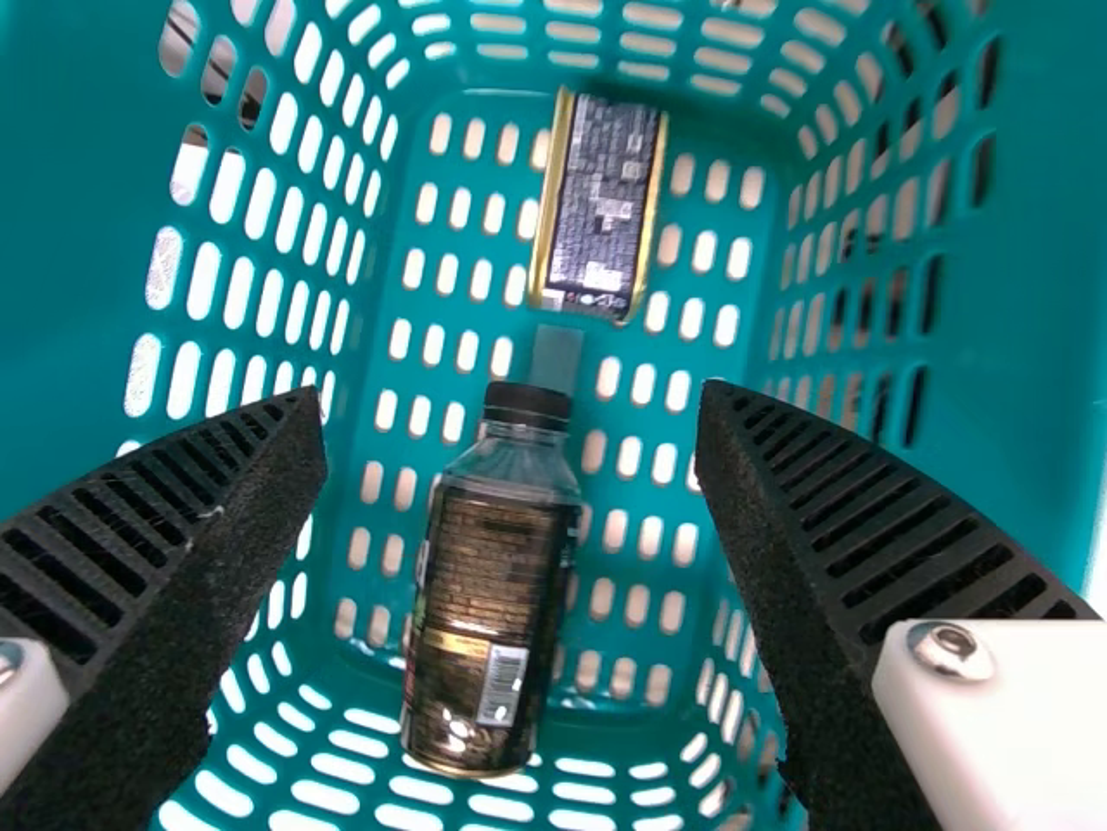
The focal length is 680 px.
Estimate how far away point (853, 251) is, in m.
0.254
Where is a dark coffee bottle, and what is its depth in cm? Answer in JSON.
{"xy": [492, 596], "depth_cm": 27.7}
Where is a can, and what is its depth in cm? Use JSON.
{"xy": [595, 208], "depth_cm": 29.9}
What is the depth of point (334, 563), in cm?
35.6
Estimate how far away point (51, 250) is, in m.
0.172
